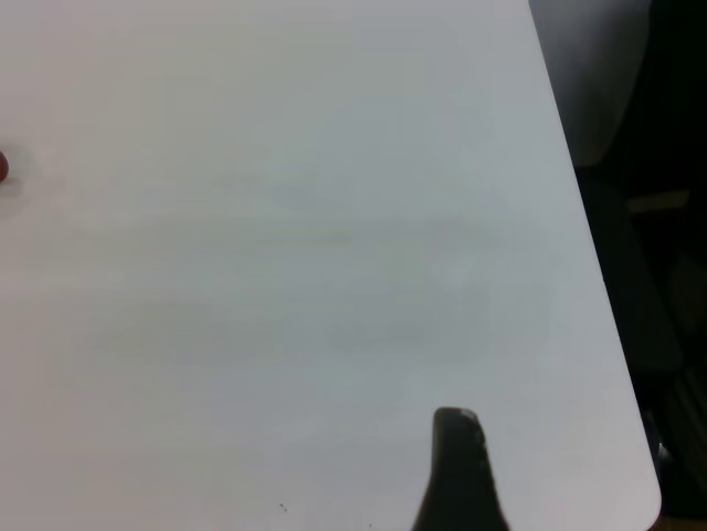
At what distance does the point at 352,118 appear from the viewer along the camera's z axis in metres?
0.611

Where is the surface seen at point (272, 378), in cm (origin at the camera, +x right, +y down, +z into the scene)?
(-5.4, 7.8, 48.7)

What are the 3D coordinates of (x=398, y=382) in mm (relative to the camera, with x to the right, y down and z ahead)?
(37, 81, 488)

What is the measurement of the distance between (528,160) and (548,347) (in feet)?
0.583

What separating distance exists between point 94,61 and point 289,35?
0.186 meters

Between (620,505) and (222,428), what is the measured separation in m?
0.273

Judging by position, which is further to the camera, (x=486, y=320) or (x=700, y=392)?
(x=700, y=392)

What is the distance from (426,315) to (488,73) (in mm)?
267

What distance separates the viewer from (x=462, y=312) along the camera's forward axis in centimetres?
51.8

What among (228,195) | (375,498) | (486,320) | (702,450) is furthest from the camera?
(702,450)

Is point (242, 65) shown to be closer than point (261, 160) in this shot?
No

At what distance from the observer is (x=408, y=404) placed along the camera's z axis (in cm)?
48.0

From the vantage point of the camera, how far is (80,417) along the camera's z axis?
0.468 metres

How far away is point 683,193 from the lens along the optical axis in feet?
2.767

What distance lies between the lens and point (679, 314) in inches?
27.39

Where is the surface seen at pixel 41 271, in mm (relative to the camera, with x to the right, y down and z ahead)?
(-237, 0, 524)

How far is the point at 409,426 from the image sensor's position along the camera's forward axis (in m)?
0.472

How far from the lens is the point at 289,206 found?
0.562 metres

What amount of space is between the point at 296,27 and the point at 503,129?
230 mm

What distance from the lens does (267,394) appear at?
481 millimetres

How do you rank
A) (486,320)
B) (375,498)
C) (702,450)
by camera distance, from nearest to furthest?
(375,498)
(486,320)
(702,450)

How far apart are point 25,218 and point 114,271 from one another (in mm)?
92

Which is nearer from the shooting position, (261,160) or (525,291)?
(525,291)
